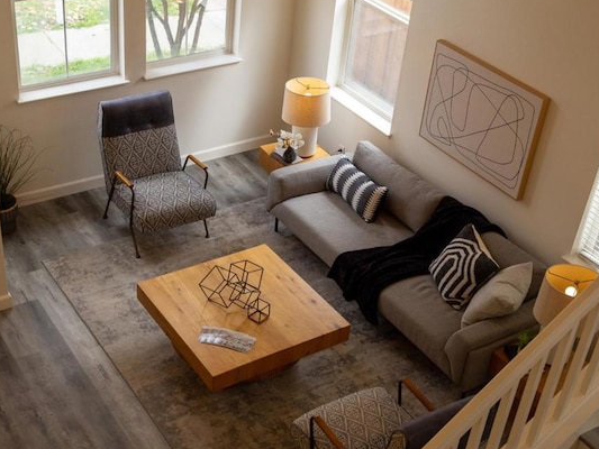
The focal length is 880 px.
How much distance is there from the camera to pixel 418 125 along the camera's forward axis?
7.02 m

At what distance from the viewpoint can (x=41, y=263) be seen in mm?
6682

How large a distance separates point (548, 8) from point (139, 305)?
3473mm

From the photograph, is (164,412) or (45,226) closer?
(164,412)

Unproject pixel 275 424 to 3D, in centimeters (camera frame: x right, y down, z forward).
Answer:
(-15, 125, 550)

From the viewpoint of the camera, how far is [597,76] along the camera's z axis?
5.47m

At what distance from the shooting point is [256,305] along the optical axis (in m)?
5.80

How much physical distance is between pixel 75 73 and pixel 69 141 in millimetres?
561

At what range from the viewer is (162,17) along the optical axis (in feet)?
24.1

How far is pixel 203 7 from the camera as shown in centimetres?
756

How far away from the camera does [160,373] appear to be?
581 centimetres

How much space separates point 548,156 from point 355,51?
2.38 m

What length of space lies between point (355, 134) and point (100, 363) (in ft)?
10.2

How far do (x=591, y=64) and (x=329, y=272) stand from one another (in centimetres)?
233

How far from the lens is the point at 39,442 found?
17.1 feet

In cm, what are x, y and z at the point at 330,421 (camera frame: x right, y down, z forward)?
(18, 110, 491)

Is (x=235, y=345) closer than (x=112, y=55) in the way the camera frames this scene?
Yes

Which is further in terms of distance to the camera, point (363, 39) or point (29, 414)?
point (363, 39)

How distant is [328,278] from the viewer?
6.75m

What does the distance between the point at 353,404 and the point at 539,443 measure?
167 cm

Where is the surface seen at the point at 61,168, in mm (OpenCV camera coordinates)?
(-1982, -463, 7342)
